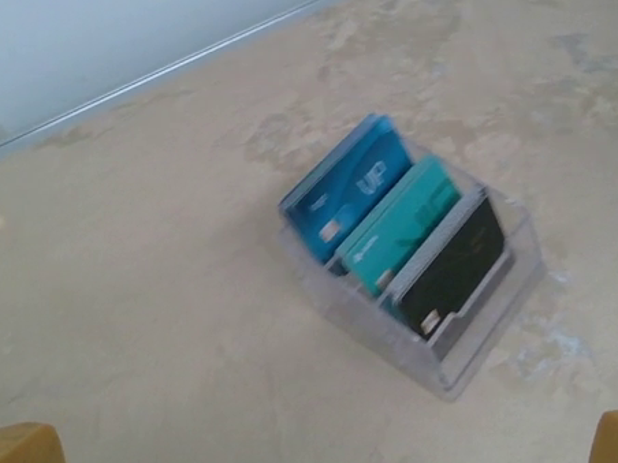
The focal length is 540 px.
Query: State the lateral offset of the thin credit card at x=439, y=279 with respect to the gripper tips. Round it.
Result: 6 centimeters to the right
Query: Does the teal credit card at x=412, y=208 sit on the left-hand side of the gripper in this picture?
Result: No
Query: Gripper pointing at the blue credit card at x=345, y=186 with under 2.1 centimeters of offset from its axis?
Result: No
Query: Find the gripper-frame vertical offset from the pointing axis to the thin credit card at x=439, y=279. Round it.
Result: 7 centimeters down
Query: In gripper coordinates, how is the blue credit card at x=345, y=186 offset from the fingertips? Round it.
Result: 1 centimeter to the right / 3 centimeters down / 22 centimeters forward
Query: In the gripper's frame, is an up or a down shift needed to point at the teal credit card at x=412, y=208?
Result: Down
